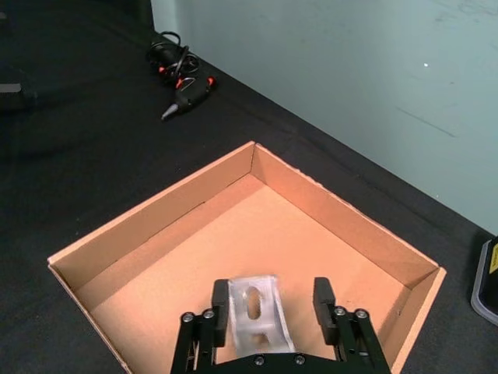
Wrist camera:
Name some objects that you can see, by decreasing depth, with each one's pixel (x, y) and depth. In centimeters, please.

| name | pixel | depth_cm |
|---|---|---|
| cardboard box | [247, 212] | 29.3 |
| silver metal bracket | [258, 325] | 21.2 |

